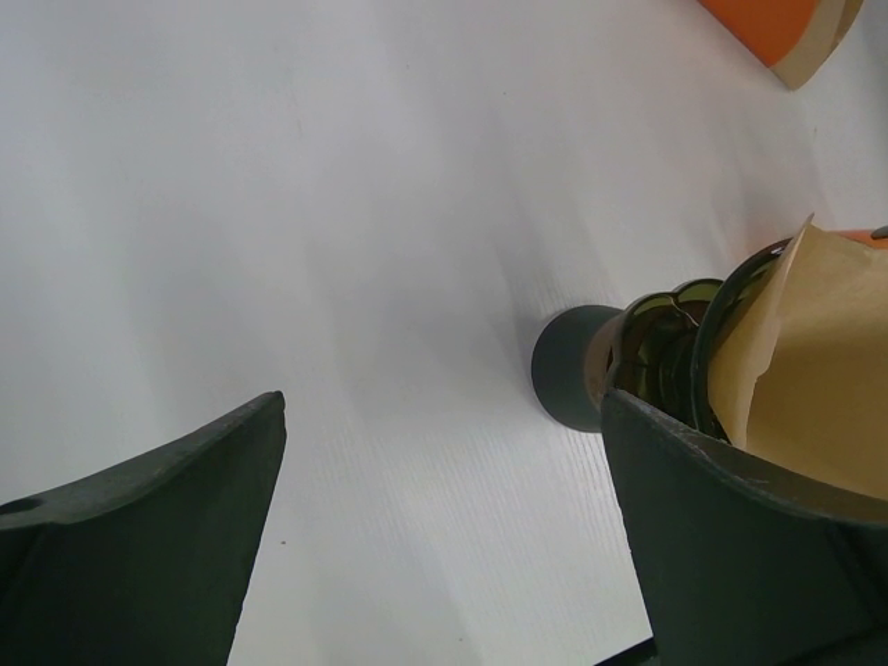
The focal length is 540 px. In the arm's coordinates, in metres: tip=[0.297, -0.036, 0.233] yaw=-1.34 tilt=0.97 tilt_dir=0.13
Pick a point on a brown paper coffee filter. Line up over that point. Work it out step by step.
Brown paper coffee filter: pixel (799, 364)
Spot straight below the gripper: (400, 389)
Offset right in the picture ≈ 0.146 m
Offset up in the picture ≈ 0.011 m
Picture right, in the arm's axes = (cos(yaw), sin(yaw)) = (cos(-1.34), sin(-1.34)) = (0.229, -0.973)
Picture up, in the arm's axes = (-sin(yaw), cos(yaw)) = (0.973, 0.229)
Move = offset right · picture right + offset up · picture up = 0.146 · (0.229, -0.973) + 0.011 · (0.973, 0.229) = (0.044, -0.140) m
New position = tip + move = (0.297, -0.036) + (0.044, -0.140) = (0.341, -0.176) m
Distance to move = √(0.044² + (-0.140)²) = 0.147 m
Lined up to begin with (within 0.02 m)? 0.147 ≥ 0.02, so no
